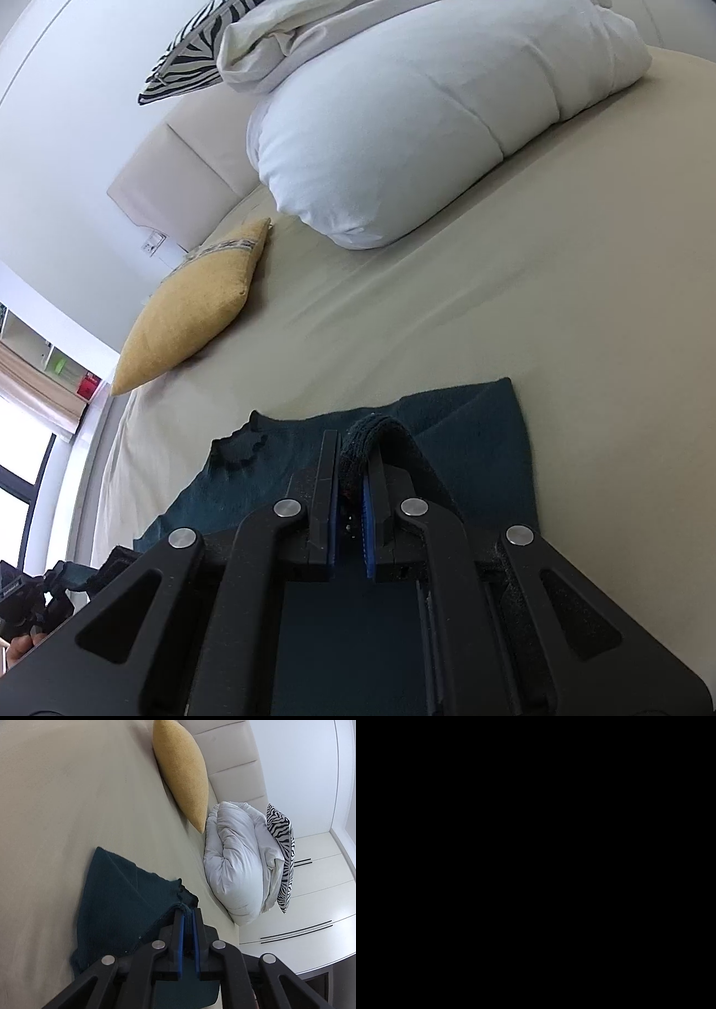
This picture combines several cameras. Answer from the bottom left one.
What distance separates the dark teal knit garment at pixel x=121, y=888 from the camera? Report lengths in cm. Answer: Roughly 23.4 cm from the viewpoint.
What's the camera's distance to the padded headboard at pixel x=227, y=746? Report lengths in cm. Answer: I'd estimate 127.8 cm.
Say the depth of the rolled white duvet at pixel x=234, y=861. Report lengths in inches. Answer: The rolled white duvet at pixel x=234, y=861 sits about 25.4 in away.
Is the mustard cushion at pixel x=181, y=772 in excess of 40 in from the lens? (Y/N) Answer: N.
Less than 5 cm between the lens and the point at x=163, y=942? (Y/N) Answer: N.
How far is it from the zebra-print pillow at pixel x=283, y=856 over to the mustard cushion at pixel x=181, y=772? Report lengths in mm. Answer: ~585 mm
